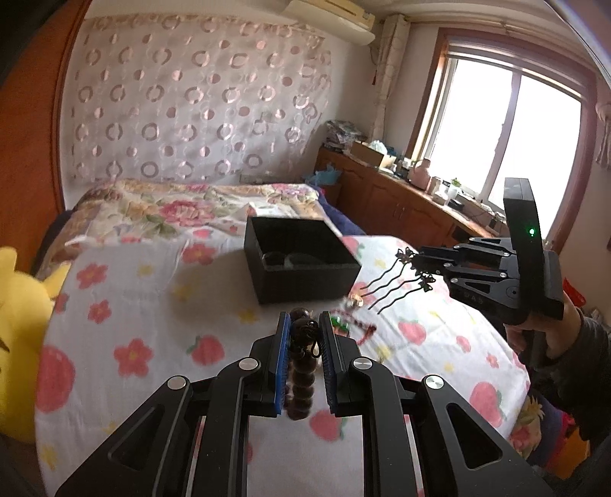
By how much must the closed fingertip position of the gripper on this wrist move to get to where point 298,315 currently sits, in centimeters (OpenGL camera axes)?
(-0.4, 0.5, 0.7)

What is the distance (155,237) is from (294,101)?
1730mm

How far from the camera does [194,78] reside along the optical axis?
126.6 cm

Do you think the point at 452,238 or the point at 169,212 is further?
the point at 452,238

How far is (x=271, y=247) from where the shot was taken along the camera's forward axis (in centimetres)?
36.7

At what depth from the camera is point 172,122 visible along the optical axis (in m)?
1.403

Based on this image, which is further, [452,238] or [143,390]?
[452,238]

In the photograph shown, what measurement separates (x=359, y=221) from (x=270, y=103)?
1278 mm

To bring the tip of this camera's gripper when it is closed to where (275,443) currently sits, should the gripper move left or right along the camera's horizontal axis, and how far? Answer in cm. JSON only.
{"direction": "left", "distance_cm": 2.4}

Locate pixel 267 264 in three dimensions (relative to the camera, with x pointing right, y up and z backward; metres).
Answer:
(-0.054, -0.007, -0.334)

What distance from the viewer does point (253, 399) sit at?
6.4 cm

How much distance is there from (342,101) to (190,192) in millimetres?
1784

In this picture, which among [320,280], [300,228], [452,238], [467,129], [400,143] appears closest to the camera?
[320,280]

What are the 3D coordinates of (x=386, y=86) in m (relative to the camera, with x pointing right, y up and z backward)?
(0.763, 1.631, -1.664)

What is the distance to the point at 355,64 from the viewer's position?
1718 mm

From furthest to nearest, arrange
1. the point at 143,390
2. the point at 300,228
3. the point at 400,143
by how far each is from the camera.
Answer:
the point at 400,143 → the point at 300,228 → the point at 143,390

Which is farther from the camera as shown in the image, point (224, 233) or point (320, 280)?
point (224, 233)

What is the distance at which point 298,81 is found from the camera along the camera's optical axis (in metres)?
1.639

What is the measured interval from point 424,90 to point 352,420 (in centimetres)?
233.6

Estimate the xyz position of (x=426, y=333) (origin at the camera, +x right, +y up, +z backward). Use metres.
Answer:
(0.177, -0.107, -0.301)

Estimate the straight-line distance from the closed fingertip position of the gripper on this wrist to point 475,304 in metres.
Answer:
0.155

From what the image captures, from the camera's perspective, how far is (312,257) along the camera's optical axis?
370mm

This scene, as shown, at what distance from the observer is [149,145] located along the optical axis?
1.412 meters

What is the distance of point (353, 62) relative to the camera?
5.553 feet

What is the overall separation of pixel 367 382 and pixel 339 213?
50.95 inches

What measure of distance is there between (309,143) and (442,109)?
1.330 m

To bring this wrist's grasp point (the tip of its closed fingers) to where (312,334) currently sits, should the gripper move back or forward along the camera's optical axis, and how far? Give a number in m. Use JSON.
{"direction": "back", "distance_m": 0.021}
